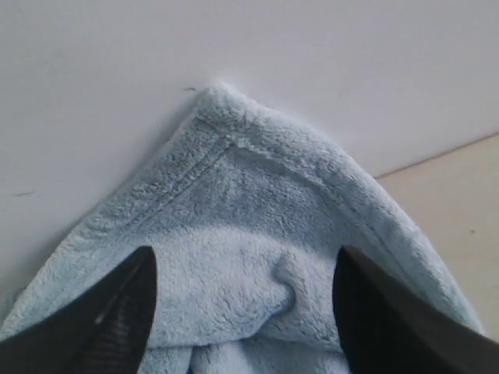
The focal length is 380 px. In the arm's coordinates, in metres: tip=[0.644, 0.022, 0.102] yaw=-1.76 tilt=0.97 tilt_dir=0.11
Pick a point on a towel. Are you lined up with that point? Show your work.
Towel: pixel (246, 206)
Going straight down, the gripper lands at: (311, 322)
Offset right in the image ≈ -0.027 m
Offset up in the image ≈ 0.059 m
Image right, in the arm's axes = (cos(yaw), sin(yaw)) = (cos(-1.76), sin(-1.76)) = (-0.188, -0.982)
Image up, in the arm's axes = (-sin(yaw), cos(yaw)) = (0.982, -0.188)
Move = offset right × image right + offset up × image up = -0.027 × (-0.188, -0.982) + 0.059 × (0.982, -0.188) = (0.063, 0.015) m
Goal = tip + move = (0.644, 0.022) + (0.063, 0.015) = (0.707, 0.037) m
Length of the move = √(0.063² + 0.015²) = 0.065 m
Lined up (within 0.02 m)? 0.065 ≥ 0.02, so no
